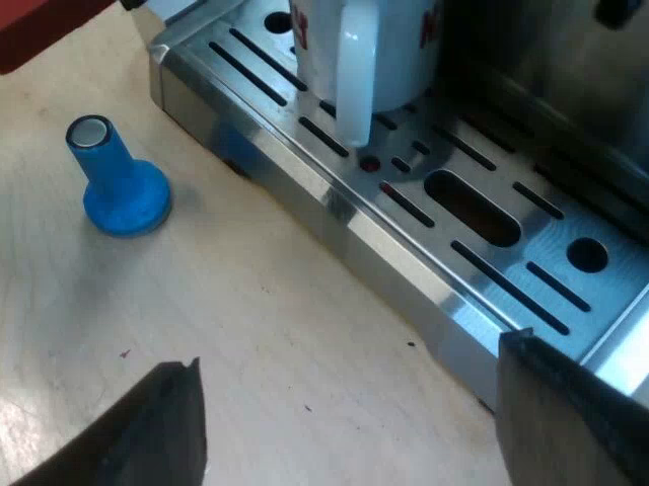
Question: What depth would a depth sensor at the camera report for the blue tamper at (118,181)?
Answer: Around 13.6 inches.

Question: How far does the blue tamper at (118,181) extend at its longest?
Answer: Around 2.8 inches.

